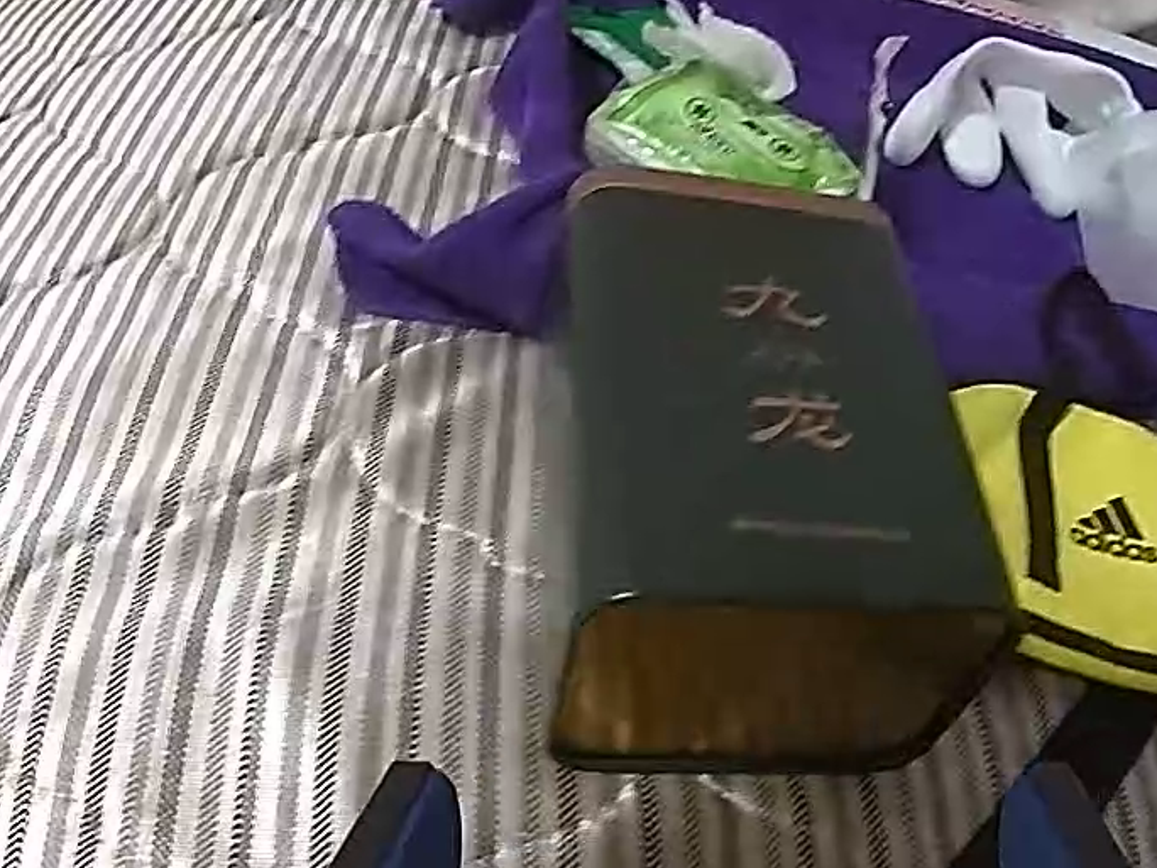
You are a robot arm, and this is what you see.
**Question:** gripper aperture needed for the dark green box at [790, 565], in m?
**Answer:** about 0.073 meters

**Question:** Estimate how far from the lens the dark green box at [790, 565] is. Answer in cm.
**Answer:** about 16.7 centimeters

